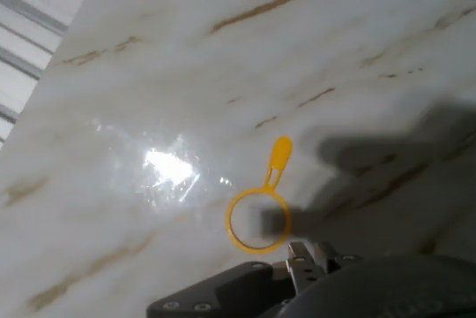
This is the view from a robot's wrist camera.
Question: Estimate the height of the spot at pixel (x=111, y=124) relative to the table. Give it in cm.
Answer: 0.0 cm

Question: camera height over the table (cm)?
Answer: 36.7 cm

